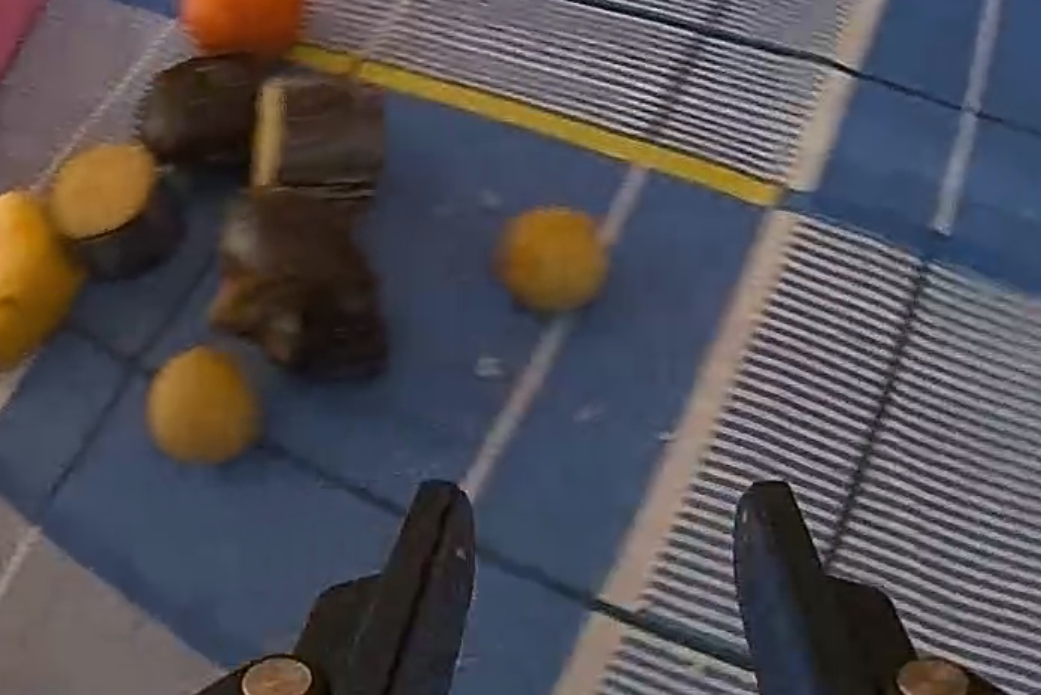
Query: From the yellow fruit near [550, 251] to the orange near [244, 2]: what is the 3D move in camera-relative left/right, up/down and forward/back? Use inches. Roughly is fine.
Result: left by 4 in, up by 3 in, forward by 2 in
Query: So the gripper opens to 0.42 in. Is the yellow fruit near [550, 251] narrow enough for it? Yes or no?
Result: no
